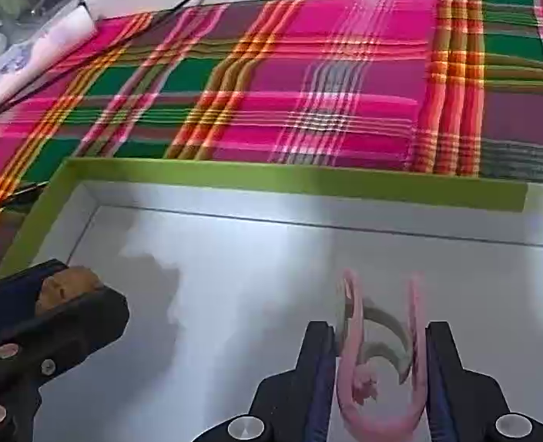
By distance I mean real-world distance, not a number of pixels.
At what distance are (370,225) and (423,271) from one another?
28mm

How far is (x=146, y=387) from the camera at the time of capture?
17.2 centimetres

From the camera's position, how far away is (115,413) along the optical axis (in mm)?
169

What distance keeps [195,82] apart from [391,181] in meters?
0.172

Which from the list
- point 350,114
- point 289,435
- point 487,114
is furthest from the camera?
point 350,114

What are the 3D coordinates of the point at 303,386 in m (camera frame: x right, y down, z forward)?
(0.006, 0.034, 0.093)

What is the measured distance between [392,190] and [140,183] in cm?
11.5

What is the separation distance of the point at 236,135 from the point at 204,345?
0.372 feet

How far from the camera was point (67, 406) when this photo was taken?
176 mm

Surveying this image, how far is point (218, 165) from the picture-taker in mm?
186

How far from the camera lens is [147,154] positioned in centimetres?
25.6

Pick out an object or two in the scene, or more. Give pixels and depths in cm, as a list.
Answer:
- pink curved clip (369, 387): 11.4 cm

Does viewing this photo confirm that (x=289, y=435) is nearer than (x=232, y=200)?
Yes

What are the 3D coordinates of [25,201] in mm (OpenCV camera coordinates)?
(-152, -11, 262)

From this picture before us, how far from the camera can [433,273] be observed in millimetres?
167

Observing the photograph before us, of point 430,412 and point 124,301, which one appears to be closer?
point 430,412

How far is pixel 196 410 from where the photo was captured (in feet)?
0.530

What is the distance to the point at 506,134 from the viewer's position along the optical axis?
199 millimetres
